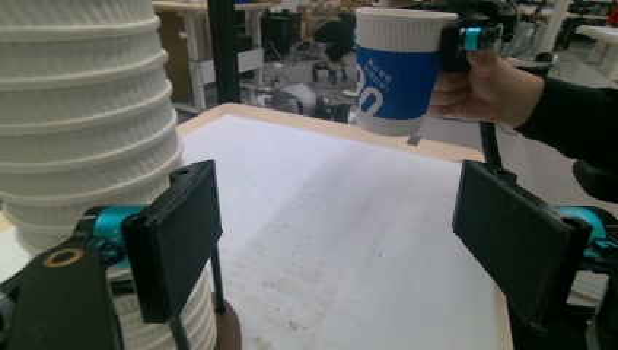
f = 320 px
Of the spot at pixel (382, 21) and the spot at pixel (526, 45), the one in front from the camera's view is the spot at pixel (382, 21).
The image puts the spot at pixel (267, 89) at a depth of 105.7 in.
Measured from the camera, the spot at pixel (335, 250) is 13.6 in away.
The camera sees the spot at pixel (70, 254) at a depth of 2.5 in.
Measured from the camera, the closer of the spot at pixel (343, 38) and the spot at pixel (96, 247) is the spot at pixel (96, 247).
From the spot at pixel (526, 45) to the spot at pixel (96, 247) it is 122.7 in.
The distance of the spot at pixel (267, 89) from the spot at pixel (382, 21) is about 101.4 in.
